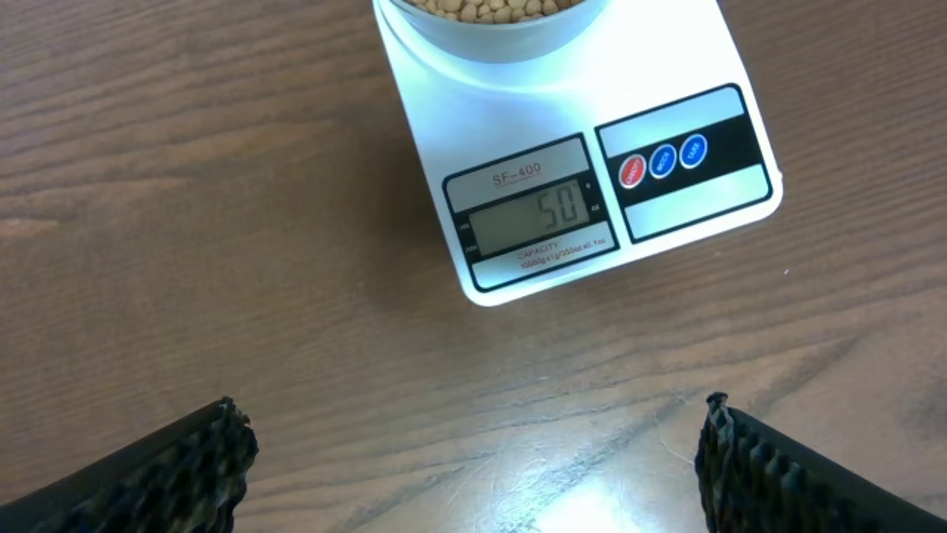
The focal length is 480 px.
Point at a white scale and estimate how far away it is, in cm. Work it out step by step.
Location: (597, 150)
Edges: (421, 157), (738, 56)
Size in the image = √((738 - 421)² + (157 - 56)²) = 333 px
Actual size ≈ 15.0 cm
Depth = focal length · actual size / size in the image = 480 · 15.0 / 333 = 21.6 cm
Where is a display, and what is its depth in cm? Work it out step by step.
Location: (540, 213)
Edges: (476, 235), (582, 199)
Size in the image = √((582 - 476)² + (235 - 199)²) = 112 px
Actual size ≈ 5.1 cm
Depth = focal length · actual size / size in the image = 480 · 5.1 / 112 = 21.9 cm
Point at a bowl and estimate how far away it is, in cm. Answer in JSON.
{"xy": [491, 43], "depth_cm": 18.2}
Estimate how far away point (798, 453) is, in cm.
7.4
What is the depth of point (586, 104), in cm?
21.6
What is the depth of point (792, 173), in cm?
22.9
